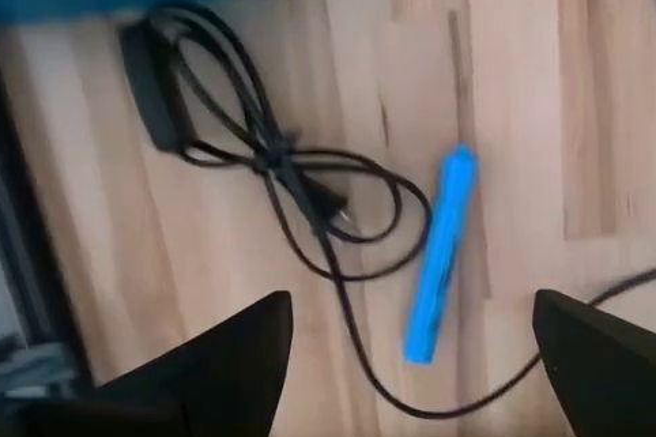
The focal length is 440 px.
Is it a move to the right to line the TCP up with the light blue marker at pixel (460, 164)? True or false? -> True.
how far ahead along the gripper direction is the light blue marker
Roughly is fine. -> Looks like 12 cm.
